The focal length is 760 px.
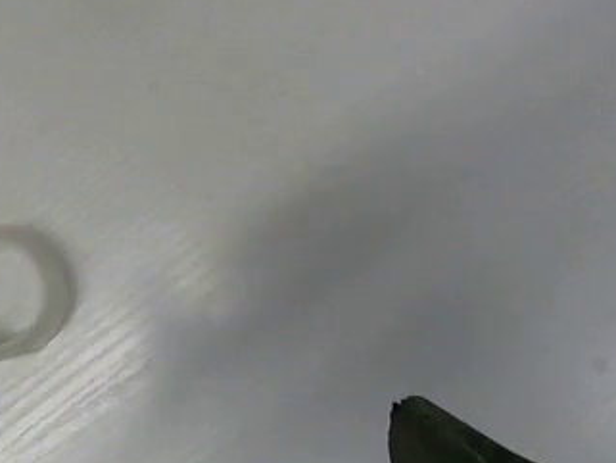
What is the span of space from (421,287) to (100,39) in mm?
160

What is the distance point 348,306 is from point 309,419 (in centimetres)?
4.8

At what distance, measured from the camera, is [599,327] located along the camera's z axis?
309 millimetres

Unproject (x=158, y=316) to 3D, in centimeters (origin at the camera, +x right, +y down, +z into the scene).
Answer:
(-6.0, 3.3, 29.5)

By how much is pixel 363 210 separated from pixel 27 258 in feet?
0.443

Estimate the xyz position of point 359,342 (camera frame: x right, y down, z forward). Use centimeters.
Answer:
(2.0, 4.4, 30.1)

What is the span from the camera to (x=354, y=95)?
1.006 feet

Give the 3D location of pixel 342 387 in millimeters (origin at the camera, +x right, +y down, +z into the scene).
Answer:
(14, 62, 299)

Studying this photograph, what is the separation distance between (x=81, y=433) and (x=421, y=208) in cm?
16.2

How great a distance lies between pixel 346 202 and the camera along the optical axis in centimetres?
30.4

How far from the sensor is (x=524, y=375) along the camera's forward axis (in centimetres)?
30.5

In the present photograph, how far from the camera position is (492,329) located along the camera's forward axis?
305mm

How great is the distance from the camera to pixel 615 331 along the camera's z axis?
0.309 m

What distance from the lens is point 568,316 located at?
0.308 m

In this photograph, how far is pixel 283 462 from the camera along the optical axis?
0.970ft

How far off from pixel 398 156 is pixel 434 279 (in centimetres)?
5.0

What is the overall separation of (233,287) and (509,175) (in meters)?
0.116

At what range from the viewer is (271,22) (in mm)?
306
